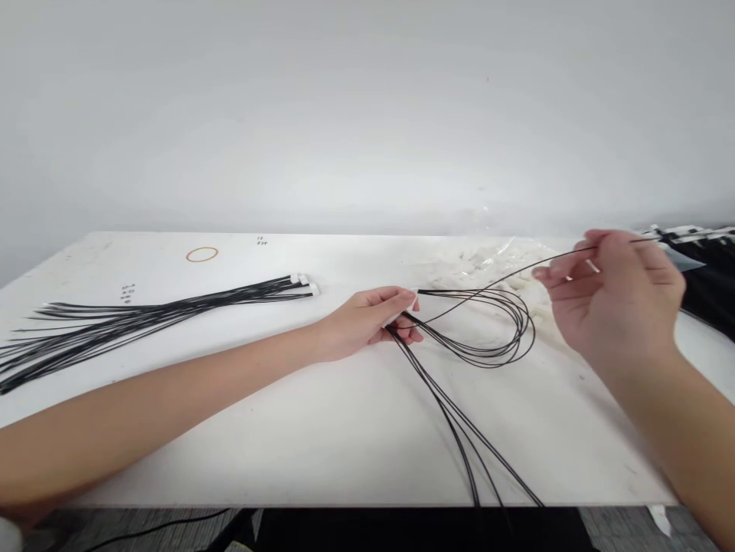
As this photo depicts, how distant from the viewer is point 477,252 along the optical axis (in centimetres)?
37.4

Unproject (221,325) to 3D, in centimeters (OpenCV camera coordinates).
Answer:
(-16.9, 7.6, 27.9)

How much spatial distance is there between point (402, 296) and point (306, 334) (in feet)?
0.34

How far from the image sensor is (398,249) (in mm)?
382

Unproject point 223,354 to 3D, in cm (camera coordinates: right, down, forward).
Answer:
(-12.0, 8.6, 20.2)

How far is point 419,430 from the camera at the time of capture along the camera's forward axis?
20.6 centimetres

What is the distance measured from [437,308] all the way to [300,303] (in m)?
0.17

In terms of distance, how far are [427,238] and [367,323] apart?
0.25 metres

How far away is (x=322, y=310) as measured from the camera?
29.8 cm

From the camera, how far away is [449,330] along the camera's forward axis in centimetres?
28.4

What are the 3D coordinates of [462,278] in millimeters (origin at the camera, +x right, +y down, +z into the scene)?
(129, 4, 327)

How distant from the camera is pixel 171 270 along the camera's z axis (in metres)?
0.35

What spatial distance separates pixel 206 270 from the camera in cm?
35.2

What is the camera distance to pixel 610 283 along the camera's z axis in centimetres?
16.1

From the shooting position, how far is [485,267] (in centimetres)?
35.5
